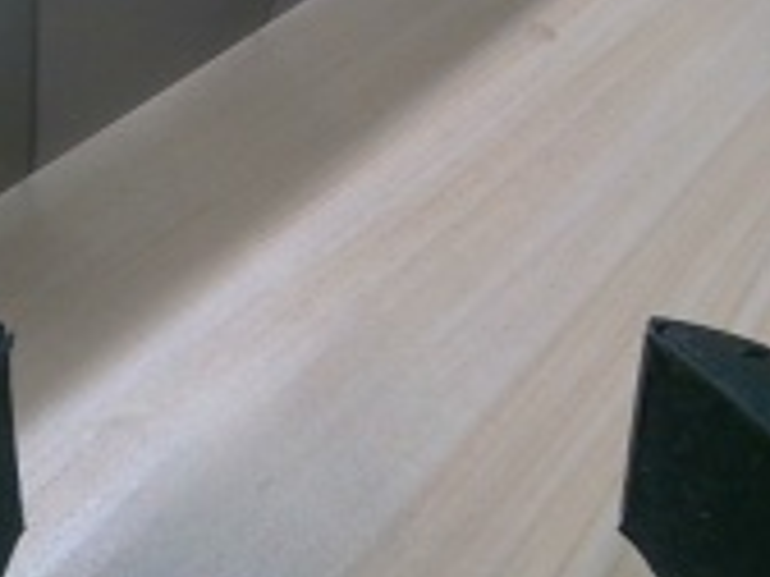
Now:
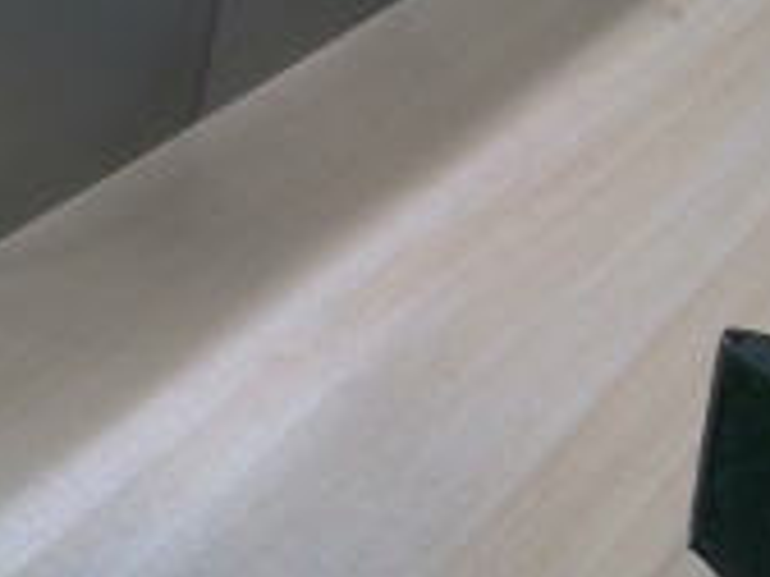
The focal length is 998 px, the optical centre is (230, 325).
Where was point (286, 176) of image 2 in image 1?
[133, 222]
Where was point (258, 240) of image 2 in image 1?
[101, 293]
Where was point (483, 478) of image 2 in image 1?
[332, 541]
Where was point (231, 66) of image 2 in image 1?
[68, 110]
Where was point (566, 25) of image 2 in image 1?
[433, 49]
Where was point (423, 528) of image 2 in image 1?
out of view
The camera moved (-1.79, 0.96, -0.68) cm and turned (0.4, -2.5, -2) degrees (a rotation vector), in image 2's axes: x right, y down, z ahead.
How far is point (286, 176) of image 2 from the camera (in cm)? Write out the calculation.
Match in image 1: (133, 222)
Lens distortion: small
Corrected for the turn = (133, 222) rotated by (-0.4, 2.5, 2) degrees = (180, 227)
Disparity in x = 180 − 286 = -106 px
Pixels from centre = 180 − 230 = -50 px
Depth = (focal length × move right − pixels from centre × move ahead) / disparity = (998 × (-1.79) − (-50) × (-0.68)) / (-106) = (-1786.42 − 34) / (-106) = -1820.42 / (-106) = 17.2 cm
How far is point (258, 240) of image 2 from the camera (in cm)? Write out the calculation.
Match in image 1: (101, 293)
Lens distortion: small
Corrected for the turn = (101, 293) rotated by (-0.4, 2.5, 2) degrees = (146, 296)
Disparity in x = 146 − 258 = -112 px
Pixels from centre = 146 − 230 = -84 px
Depth = (focal length × move right − pixels from centre × move ahead) / disparity = (998 × (-1.79) − (-84) × (-0.68)) / (-112) = (-1786.42 − 57.12) / (-112) = -1843.54 / (-112) = 16.5 cm
